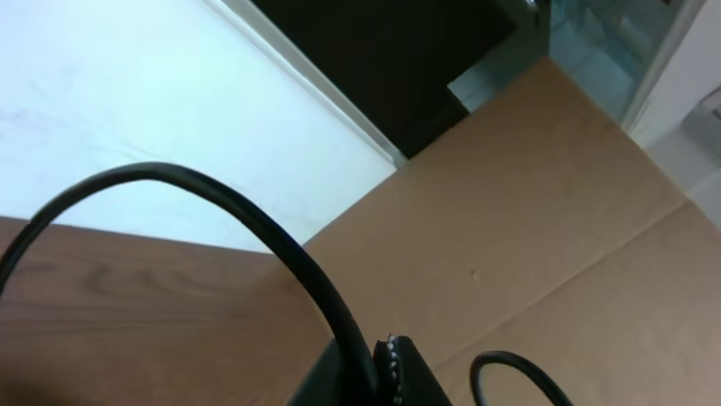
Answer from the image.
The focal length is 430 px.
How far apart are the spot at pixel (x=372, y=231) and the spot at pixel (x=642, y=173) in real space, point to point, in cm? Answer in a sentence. I'd say 57 cm.
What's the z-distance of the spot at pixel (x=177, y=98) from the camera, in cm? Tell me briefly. About 51 cm from the camera.
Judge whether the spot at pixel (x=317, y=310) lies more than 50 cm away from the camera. yes
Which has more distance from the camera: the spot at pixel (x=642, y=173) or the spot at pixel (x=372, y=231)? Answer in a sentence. The spot at pixel (x=372, y=231) is farther.
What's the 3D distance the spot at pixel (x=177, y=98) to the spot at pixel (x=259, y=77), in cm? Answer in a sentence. That's roughly 10 cm.
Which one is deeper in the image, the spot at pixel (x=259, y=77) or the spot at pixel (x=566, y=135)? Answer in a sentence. My answer is the spot at pixel (x=566, y=135).
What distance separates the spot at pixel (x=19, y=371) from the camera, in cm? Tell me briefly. Maybe 42 cm.
